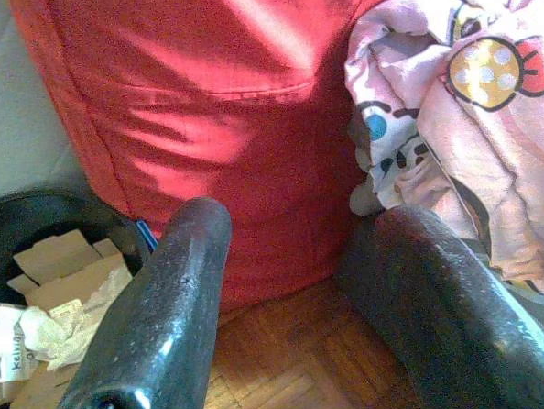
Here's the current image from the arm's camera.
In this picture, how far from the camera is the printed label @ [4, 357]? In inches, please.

18.4in

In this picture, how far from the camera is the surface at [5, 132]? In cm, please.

42.1cm

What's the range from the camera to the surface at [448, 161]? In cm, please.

33.2cm

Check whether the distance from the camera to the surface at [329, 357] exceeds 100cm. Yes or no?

no

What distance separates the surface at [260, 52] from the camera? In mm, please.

317mm

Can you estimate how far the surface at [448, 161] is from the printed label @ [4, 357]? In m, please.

0.566m

